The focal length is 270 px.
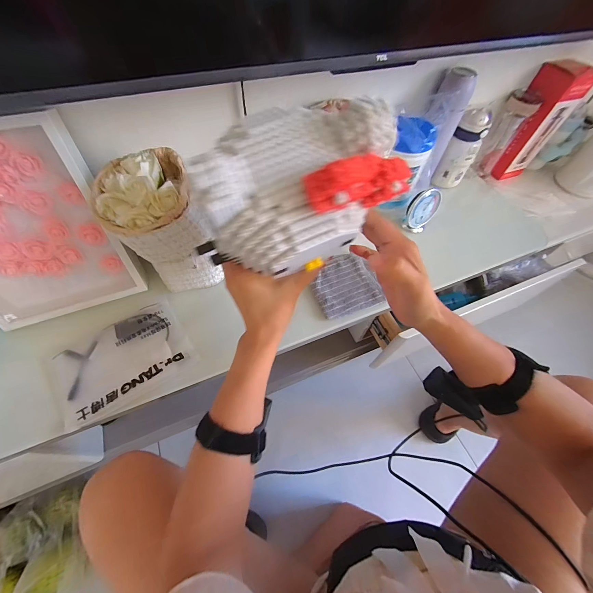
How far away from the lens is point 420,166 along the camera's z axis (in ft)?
1.792

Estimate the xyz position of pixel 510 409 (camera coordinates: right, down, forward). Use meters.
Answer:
(0.218, 0.115, 0.278)

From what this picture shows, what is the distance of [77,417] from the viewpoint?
0.383 meters

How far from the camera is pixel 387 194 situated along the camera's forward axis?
218 millimetres

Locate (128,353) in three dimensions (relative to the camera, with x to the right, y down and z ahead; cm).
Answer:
(-26.7, 9.0, 43.2)

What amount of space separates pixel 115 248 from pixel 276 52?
62.6 cm

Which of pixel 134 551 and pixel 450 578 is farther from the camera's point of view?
pixel 134 551

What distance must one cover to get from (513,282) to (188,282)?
2.439 feet

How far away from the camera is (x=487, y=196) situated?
75.2 centimetres

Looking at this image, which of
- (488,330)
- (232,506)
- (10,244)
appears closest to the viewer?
(232,506)

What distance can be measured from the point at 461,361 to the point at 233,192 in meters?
0.280

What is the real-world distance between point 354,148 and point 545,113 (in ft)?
2.494

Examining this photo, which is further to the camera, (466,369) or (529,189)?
(529,189)

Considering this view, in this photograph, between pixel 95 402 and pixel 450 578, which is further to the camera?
pixel 95 402

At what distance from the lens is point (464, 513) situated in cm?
44.3

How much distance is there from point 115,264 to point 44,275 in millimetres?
100

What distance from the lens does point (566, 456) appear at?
260mm

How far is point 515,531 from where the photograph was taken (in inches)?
14.45

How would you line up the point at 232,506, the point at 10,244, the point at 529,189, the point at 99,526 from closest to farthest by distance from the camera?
the point at 232,506 < the point at 99,526 < the point at 10,244 < the point at 529,189

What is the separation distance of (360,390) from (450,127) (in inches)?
28.82

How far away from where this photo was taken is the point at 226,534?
252 mm

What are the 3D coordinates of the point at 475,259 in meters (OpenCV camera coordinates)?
(0.535, -0.110, 0.816)

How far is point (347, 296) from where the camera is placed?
19.97 inches
